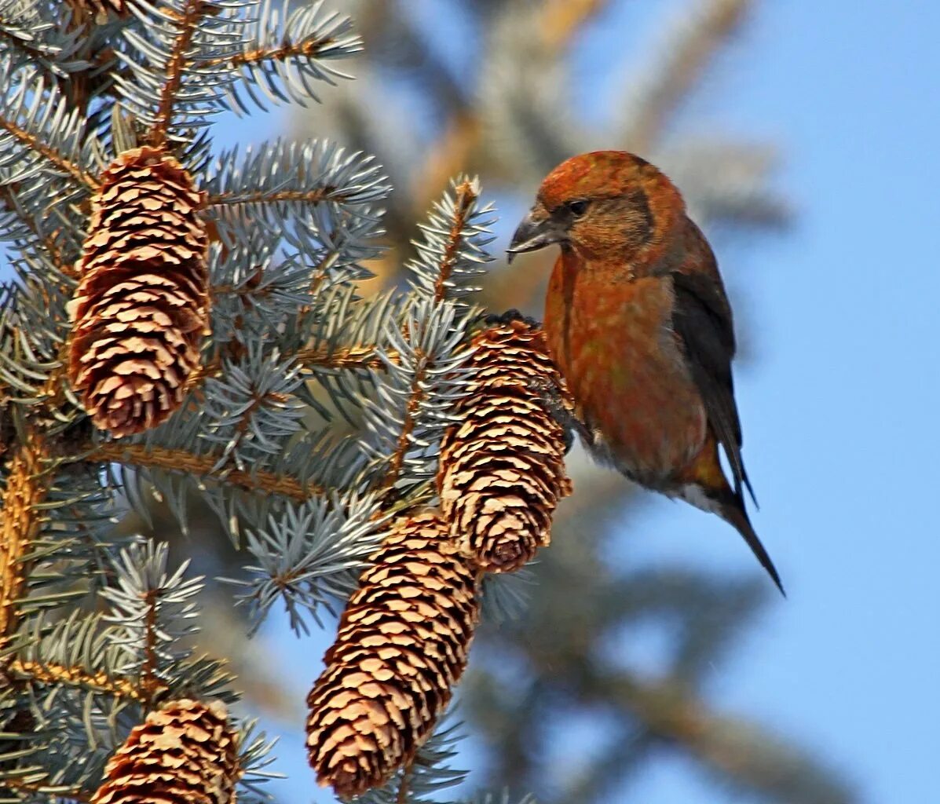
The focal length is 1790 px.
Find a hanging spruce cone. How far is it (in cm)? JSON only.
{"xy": [139, 294], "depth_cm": 52.2}
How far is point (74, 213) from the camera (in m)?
0.553
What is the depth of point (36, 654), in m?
0.532
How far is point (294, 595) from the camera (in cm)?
54.6
